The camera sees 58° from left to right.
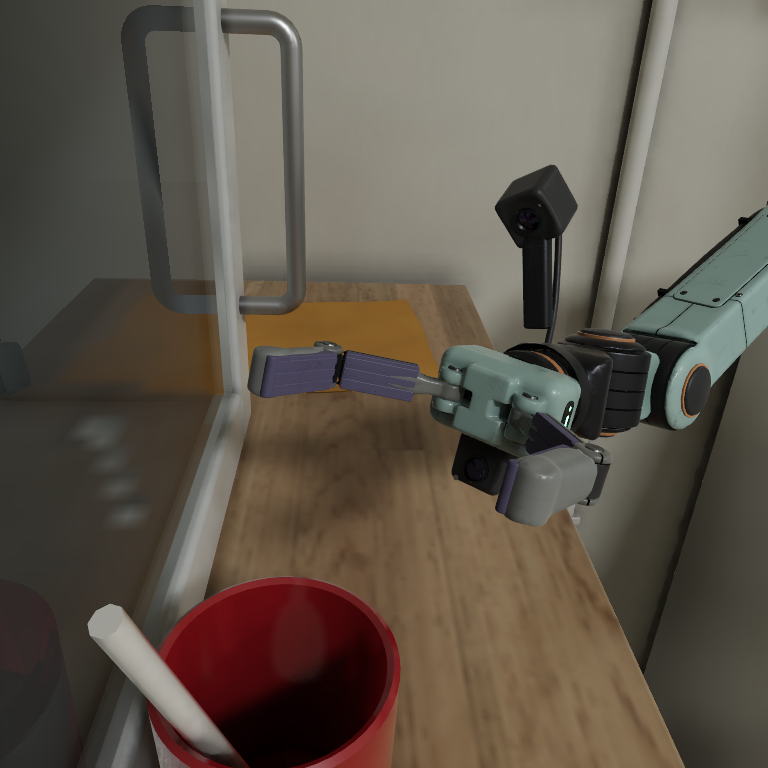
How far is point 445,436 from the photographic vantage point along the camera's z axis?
0.503 m

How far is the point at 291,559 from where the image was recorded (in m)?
0.381

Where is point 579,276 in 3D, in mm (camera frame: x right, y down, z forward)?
(241, -132, 844)

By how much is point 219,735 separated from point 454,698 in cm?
14.3

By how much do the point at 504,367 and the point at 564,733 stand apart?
6.31 inches

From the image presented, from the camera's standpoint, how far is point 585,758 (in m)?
0.282

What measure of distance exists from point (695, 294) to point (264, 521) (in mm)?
295

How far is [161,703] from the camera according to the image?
16.7 centimetres

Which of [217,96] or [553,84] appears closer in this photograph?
[217,96]

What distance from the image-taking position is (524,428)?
251mm

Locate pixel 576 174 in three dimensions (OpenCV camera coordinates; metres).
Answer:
(0.221, -0.240, 0.787)

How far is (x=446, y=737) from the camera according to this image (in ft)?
0.947

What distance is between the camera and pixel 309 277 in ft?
2.719

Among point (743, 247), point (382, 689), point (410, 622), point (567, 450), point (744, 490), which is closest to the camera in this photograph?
point (567, 450)

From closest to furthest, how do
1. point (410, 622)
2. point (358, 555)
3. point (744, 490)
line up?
point (410, 622), point (358, 555), point (744, 490)

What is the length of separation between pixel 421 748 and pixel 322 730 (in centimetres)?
4.4

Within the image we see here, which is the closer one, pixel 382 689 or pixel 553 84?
pixel 382 689

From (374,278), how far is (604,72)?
338 mm

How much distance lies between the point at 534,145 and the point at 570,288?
0.181 m

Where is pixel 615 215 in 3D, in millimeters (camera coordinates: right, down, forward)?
(267, -194, 790)

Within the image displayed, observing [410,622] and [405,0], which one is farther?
[405,0]

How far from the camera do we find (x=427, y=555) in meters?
0.388

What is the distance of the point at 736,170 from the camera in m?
0.793
